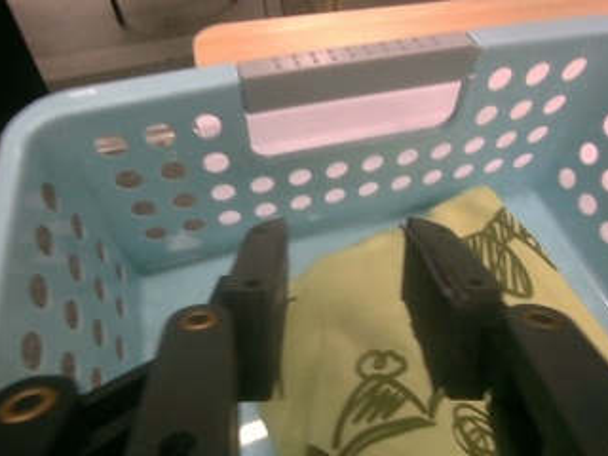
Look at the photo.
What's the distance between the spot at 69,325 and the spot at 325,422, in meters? 0.077
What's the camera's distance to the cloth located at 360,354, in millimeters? 132
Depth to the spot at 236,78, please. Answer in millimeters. 125
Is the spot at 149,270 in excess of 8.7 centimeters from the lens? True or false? True.
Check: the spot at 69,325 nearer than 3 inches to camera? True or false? False.
